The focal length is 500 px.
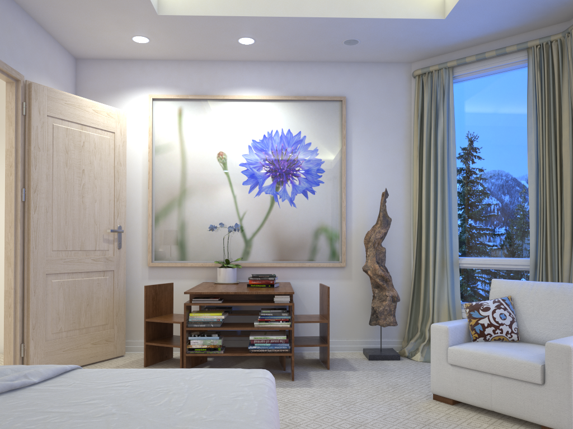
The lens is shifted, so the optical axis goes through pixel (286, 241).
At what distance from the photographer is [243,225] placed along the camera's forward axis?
4.23 metres

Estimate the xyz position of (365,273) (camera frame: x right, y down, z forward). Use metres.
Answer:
(0.68, 0.28, 4.26)

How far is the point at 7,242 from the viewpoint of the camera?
10.7ft

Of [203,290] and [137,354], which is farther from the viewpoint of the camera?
[137,354]

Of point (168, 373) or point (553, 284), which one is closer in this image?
point (168, 373)

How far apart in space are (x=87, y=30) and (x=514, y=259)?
3611 mm

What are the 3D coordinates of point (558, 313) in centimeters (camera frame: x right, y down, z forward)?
(151, 40, 276)

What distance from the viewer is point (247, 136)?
4240mm

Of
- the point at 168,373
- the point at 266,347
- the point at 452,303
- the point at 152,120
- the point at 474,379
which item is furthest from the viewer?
the point at 152,120

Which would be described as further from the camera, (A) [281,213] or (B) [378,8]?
(A) [281,213]

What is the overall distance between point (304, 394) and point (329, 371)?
59 cm

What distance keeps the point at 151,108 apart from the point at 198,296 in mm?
1748

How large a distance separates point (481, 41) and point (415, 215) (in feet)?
4.73

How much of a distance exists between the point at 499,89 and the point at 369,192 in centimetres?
128

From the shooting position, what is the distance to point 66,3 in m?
3.25

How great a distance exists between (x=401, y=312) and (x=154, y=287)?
2.07m

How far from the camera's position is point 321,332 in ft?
12.8

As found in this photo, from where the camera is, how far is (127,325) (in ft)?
13.8

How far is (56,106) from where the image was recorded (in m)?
3.51

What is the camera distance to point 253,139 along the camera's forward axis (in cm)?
424

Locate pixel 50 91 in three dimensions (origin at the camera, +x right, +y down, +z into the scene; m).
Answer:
(-1.65, -1.05, 3.46)

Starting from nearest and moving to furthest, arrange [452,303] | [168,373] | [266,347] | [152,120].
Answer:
[168,373], [266,347], [452,303], [152,120]

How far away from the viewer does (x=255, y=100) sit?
4.25 m
